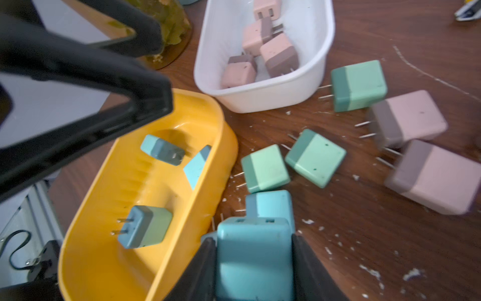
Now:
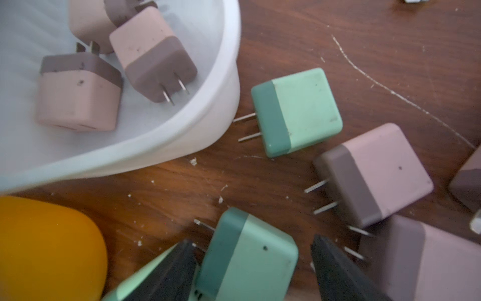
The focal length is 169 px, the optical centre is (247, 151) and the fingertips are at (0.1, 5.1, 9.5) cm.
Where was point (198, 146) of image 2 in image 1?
[294, 101]
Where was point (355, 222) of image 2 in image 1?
[385, 141]
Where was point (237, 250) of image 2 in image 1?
[310, 144]
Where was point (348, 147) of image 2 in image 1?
[388, 100]
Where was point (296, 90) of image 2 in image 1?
[359, 70]
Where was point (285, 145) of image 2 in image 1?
[347, 98]
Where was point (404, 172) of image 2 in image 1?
[425, 115]
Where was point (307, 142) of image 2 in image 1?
[361, 98]
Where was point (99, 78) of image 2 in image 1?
[252, 66]
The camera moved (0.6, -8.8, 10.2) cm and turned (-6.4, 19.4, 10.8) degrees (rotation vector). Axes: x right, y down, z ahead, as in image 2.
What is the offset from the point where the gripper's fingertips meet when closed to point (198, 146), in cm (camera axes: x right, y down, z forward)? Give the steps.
Same point in image 1: (294, 101)
Lens distortion: small, but non-square pixels can throw off triangulation
Depth by eye: about 11.5 cm
Right of the camera = (x - centre x) * depth / focal length = (198 - 247) * 11.5 / 169 = -3.3 cm
Down from the camera = (y - centre y) * depth / focal length = (146 - 151) * 11.5 / 169 = -0.3 cm
Offset = (right, down, depth) - fingertips = (-3.3, -0.3, 11.5) - (0.1, 5.1, 9.5) = (-3.4, -5.4, 2.0) cm
Between the fingers? no
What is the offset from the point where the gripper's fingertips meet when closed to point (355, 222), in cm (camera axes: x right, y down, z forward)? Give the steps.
Same point in image 1: (385, 141)
Lens distortion: small
With the camera's turn undone = (385, 141) rotated by (6.4, -19.4, -10.8) degrees = (305, 108)
Parallax in y = 108 - 222 = -114 px
Pixels from centre = 108 - 151 = -43 px
Depth = (focal length * move down - pixels from centre * move ahead) / parallax = (169 * (-8.8) - (-43) * 10.2) / (-114) = (-1487.2 - (-438.6)) / (-114) = -1048.6 / (-114) = 9.2 cm
Right of the camera: about 5.9 cm
Down from the camera: about 3.6 cm
Offset = (right, down, depth) - fingertips = (5.9, 3.6, 9.2) - (0.1, 5.1, 9.5) = (5.8, -1.5, -0.3) cm
Between the fingers? no
